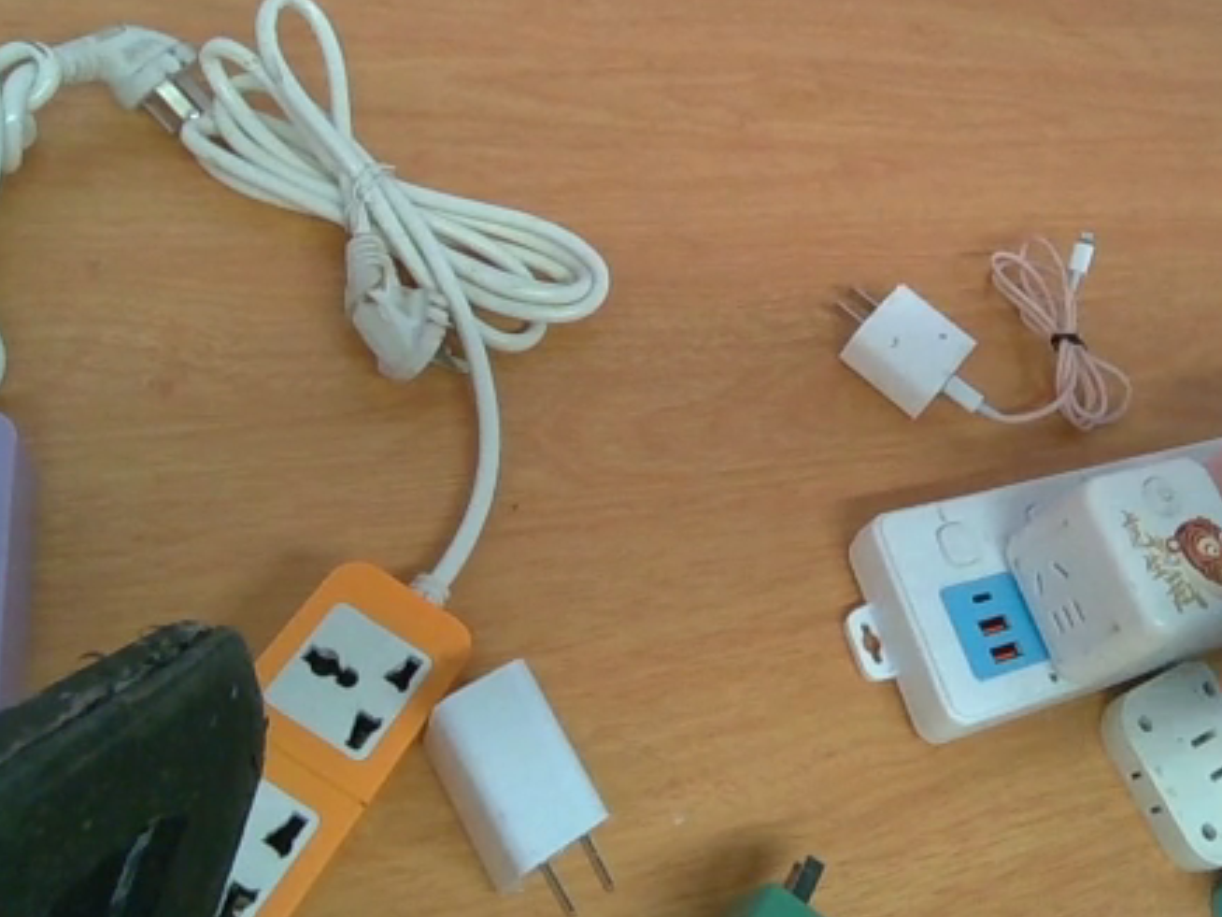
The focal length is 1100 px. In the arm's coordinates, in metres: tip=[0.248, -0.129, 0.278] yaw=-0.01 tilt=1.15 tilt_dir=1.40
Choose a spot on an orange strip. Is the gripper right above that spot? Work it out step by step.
Orange strip: pixel (337, 719)
Where the gripper would land: below the picture
Offset right in the picture ≈ -0.043 m
Offset up in the picture ≈ 0.064 m
Picture right, in the arm's axes = (cos(yaw), sin(yaw)) = (cos(-0.01), sin(-0.01)) = (1.000, -0.010)
Picture up, in the arm's axes = (-sin(yaw), cos(yaw)) = (0.010, 1.000)
Move = offset right × picture right + offset up × picture up = -0.043 × (1.000, -0.010) + 0.064 × (0.010, 1.000) = (-0.042, 0.064) m
New position = tip + move = (0.248, -0.129) + (-0.042, 0.064) = (0.206, -0.065) m
Distance to move = √((-0.042)² + 0.064²) = 0.077 m
Lined up (within 0.02 m)? 0.077 ≥ 0.02, so no
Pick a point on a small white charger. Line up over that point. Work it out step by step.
Small white charger: pixel (519, 778)
Where the gripper would land: below the picture
Offset right in the picture ≈ 0.008 m
Offset up in the picture ≈ 0.049 m
Picture right, in the arm's axes = (cos(yaw), sin(yaw)) = (cos(-0.01), sin(-0.01)) = (1.000, -0.010)
Picture up, in the arm's axes = (-sin(yaw), cos(yaw)) = (0.010, 1.000)
Move = offset right × picture right + offset up × picture up = 0.008 × (1.000, -0.010) + 0.049 × (0.010, 1.000) = (0.008, 0.049) m
New position = tip + move = (0.248, -0.129) + (0.008, 0.049) = (0.256, -0.080) m
Distance to move = √(0.008² + 0.049²) = 0.050 m
Lined up to begin with (within 0.02 m)? 0.050 ≥ 0.02, so no
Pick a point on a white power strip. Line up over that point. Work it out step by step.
White power strip: pixel (926, 618)
Where the gripper would land: below the picture
Offset right in the picture ≈ 0.141 m
Offset up in the picture ≈ 0.120 m
Picture right, in the arm's axes = (cos(yaw), sin(yaw)) = (cos(-0.01), sin(-0.01)) = (1.000, -0.010)
Picture up, in the arm's axes = (-sin(yaw), cos(yaw)) = (0.010, 1.000)
Move = offset right × picture right + offset up × picture up = 0.141 × (1.000, -0.010) + 0.120 × (0.010, 1.000) = (0.142, 0.119) m
New position = tip + move = (0.248, -0.129) + (0.142, 0.119) = (0.390, -0.010) m
Distance to move = √(0.142² + 0.119²) = 0.185 m
Lined up to begin with (within 0.02 m)? 0.185 ≥ 0.02, so no
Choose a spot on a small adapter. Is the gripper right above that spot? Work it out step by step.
Small adapter: pixel (903, 346)
Where the gripper would land: below the picture
Offset right in the picture ≈ 0.141 m
Offset up in the picture ≈ 0.237 m
Picture right, in the arm's axes = (cos(yaw), sin(yaw)) = (cos(-0.01), sin(-0.01)) = (1.000, -0.010)
Picture up, in the arm's axes = (-sin(yaw), cos(yaw)) = (0.010, 1.000)
Move = offset right × picture right + offset up × picture up = 0.141 × (1.000, -0.010) + 0.237 × (0.010, 1.000) = (0.143, 0.236) m
New position = tip + move = (0.248, -0.129) + (0.143, 0.236) = (0.391, 0.107) m
Distance to move = √(0.143² + 0.236²) = 0.276 m
Lined up (within 0.02 m)? 0.276 ≥ 0.02, so no
